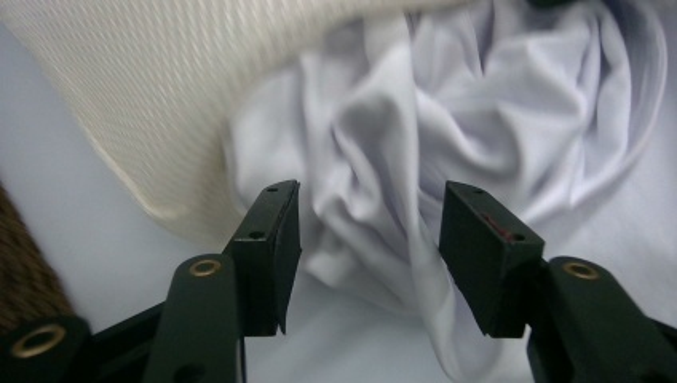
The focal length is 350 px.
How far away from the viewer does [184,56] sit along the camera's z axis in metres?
0.130

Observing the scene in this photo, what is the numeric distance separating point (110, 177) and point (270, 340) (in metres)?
0.128

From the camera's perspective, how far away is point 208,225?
0.534ft

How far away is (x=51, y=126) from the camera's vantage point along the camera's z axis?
205 millimetres

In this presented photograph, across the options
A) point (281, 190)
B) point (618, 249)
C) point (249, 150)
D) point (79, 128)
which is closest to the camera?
point (281, 190)

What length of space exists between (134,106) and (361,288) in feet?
0.381

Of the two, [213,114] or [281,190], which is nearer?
[281,190]

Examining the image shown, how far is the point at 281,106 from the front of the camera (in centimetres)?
13.2

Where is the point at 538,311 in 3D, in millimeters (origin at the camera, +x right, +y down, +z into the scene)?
(41, 25, 70)

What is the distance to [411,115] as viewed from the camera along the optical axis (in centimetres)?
10.7

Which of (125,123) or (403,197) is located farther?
(125,123)

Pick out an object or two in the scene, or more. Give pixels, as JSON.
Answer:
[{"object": "mesh", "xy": [162, 96]}]

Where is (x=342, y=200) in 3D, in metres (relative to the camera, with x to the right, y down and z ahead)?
(0.001, 0.003, 0.118)

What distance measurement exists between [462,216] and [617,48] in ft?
0.463

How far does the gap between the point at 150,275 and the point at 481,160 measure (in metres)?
0.168

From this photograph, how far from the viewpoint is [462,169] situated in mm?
145

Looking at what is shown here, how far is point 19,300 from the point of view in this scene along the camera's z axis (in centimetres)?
14.5

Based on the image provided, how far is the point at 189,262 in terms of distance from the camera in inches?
2.75
